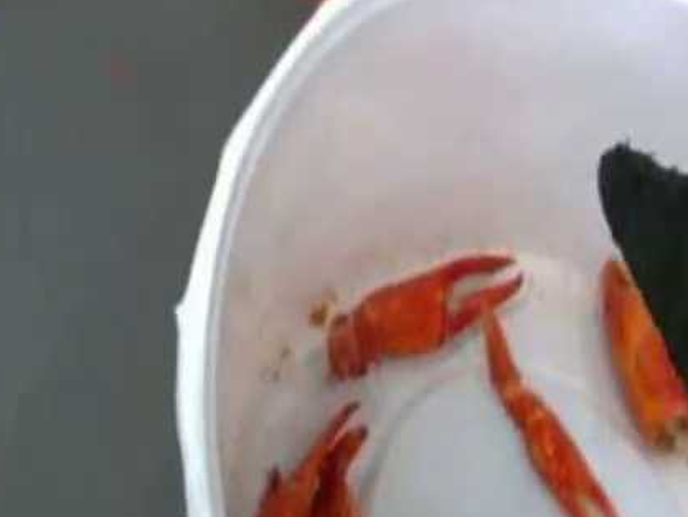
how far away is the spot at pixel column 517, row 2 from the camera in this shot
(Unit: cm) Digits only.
24.2
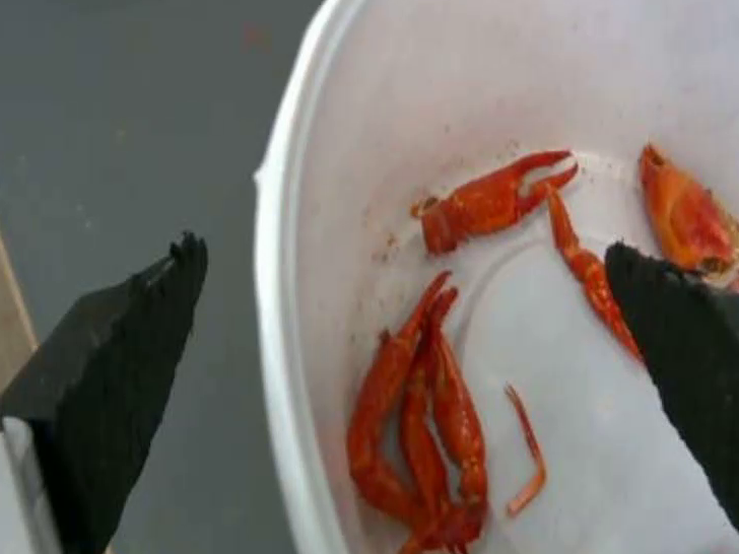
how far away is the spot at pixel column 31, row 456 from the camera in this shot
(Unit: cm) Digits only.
6.9
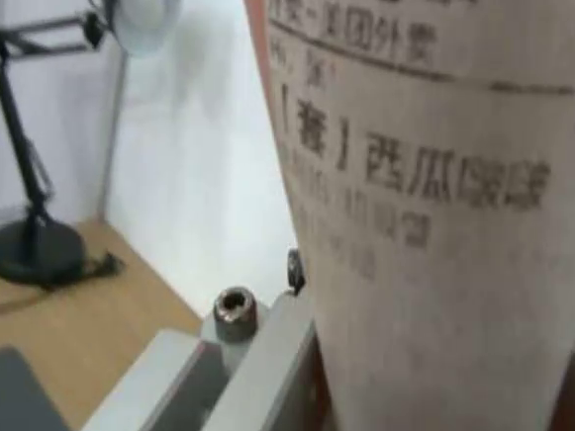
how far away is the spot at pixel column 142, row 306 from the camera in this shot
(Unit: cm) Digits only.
86.4
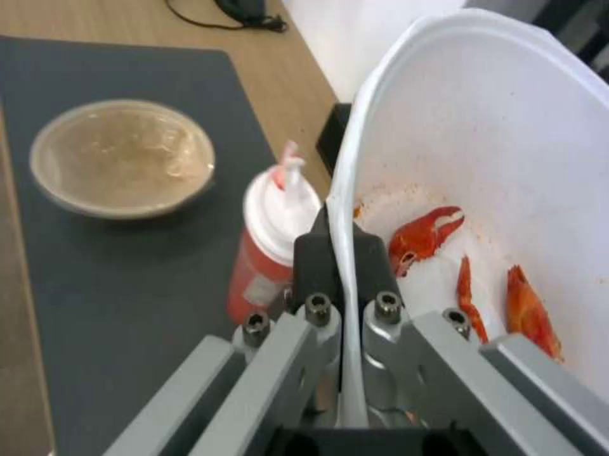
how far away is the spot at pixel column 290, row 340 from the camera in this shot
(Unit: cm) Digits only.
7.6
